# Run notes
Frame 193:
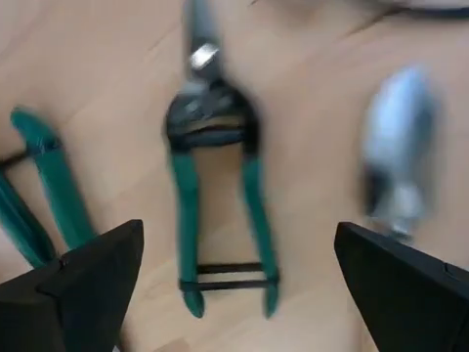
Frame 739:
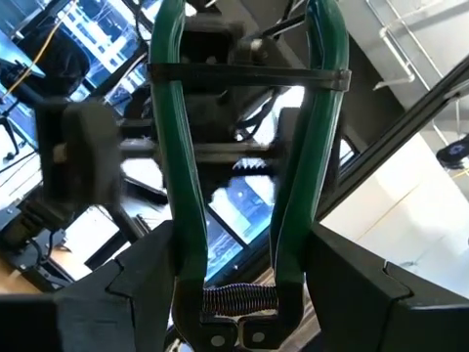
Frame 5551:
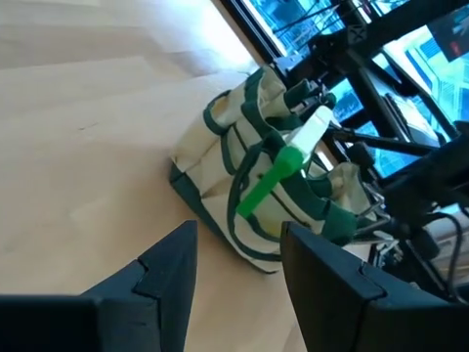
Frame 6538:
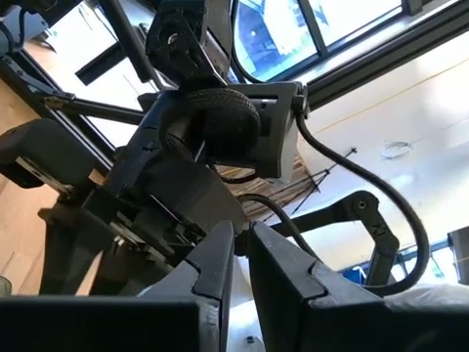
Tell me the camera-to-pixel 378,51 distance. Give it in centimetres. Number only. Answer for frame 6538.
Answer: 47.3
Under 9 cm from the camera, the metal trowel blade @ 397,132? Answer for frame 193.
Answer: nope
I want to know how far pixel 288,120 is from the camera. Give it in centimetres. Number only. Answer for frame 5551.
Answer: 28.5
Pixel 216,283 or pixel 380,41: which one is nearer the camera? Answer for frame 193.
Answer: pixel 380,41
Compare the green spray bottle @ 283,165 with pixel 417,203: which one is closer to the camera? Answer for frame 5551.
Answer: green spray bottle @ 283,165
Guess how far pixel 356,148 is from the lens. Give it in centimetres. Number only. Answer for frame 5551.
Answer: 47.3
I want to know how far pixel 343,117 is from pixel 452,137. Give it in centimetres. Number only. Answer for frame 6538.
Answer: 98.8
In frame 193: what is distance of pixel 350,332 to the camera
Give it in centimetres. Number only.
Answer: 17.6
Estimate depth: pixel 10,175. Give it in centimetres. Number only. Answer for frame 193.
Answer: 17.2
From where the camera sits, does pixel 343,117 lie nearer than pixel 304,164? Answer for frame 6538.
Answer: yep
